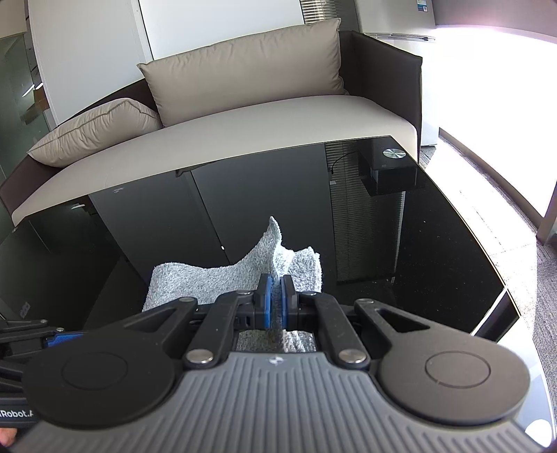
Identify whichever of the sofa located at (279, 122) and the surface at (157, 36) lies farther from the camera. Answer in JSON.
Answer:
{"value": "surface at (157, 36)"}
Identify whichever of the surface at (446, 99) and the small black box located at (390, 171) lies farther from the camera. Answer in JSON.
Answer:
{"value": "surface at (446, 99)"}
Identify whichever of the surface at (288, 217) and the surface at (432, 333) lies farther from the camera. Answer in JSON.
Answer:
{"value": "surface at (288, 217)"}
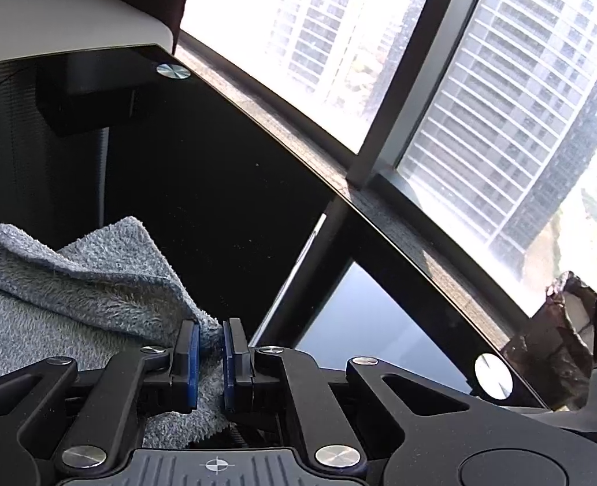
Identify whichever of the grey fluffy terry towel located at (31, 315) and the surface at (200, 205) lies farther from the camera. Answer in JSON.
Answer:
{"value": "surface at (200, 205)"}
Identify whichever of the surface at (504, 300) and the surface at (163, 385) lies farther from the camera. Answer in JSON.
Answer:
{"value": "surface at (504, 300)"}
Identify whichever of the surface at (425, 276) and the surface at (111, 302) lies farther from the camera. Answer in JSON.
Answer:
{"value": "surface at (425, 276)"}
